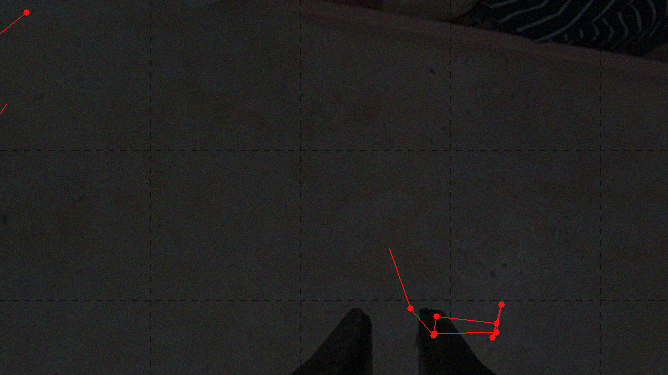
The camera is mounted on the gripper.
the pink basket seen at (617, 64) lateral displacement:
8.2 cm right
